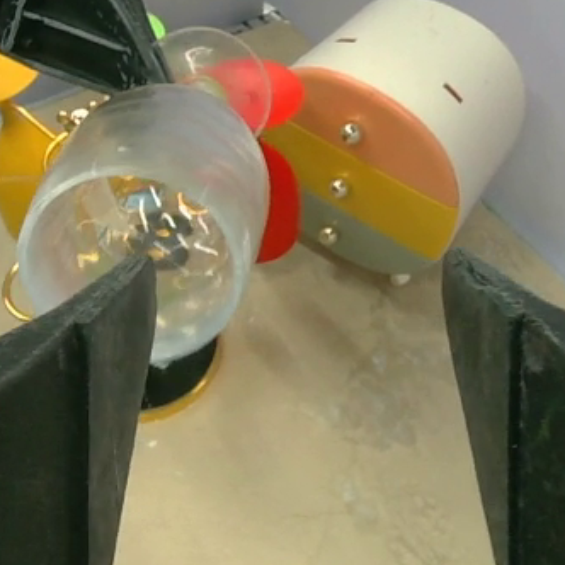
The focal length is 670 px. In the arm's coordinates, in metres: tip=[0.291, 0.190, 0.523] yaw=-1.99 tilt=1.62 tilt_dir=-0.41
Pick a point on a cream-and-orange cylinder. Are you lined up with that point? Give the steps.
Cream-and-orange cylinder: at (405, 126)
Spot straight below the gripper: below the picture
Gap right in the picture ≈ 0.109 m
Gap up in the picture ≈ 0.331 m
Picture right, in the arm's axes = (cos(yaw), sin(yaw)) = (cos(-1.99), sin(-1.99)) = (-0.407, -0.913)
Picture up, in the arm's axes = (-sin(yaw), cos(yaw)) = (0.913, -0.407)
Move = gap right × picture right + gap up × picture up = 0.109 × (-0.407, -0.913) + 0.331 × (0.913, -0.407) = (0.258, -0.234) m
New position = tip + move = (0.291, 0.190) + (0.258, -0.234) = (0.549, -0.044) m
Distance to move = √(0.258² + (-0.234)²) = 0.348 m
Lined up (within 0.02 m)? 0.348 ≥ 0.02, so no
